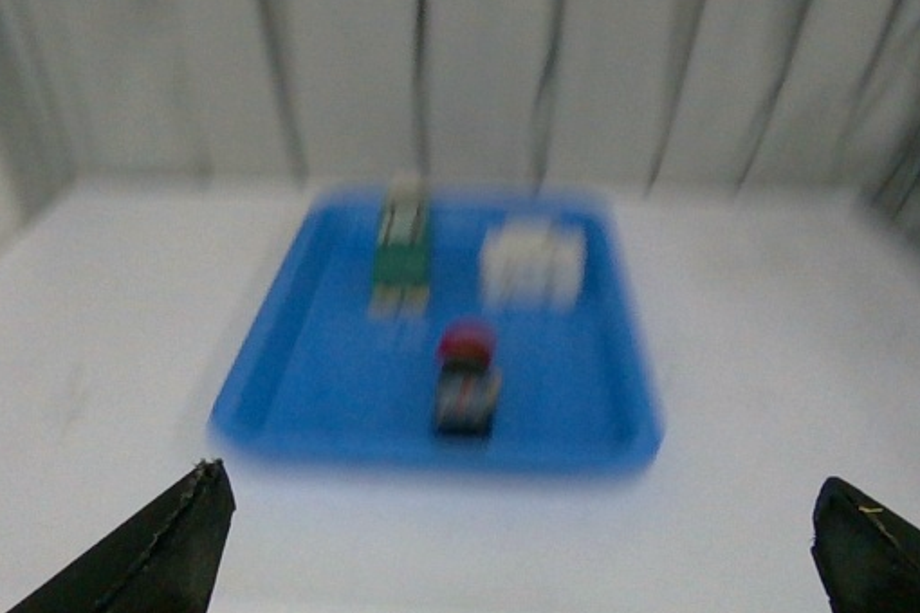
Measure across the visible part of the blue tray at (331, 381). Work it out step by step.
Actual size ≈ 26.2 cm
Edges: (253, 325), (634, 335)
Apparent size = √((634 - 253)² + (335 - 325)²) = 381 px
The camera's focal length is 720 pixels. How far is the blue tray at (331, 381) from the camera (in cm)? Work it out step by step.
Depth = focal length × actual size / apparent size = 720 × 26.2 / 381 = 49.5 cm
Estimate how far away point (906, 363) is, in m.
0.518
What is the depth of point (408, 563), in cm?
38.1
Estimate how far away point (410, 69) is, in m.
0.641
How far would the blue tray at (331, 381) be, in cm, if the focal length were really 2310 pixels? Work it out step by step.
Depth = focal length × actual size / apparent size = 2310 × 26.2 / 381 = 158.9 cm
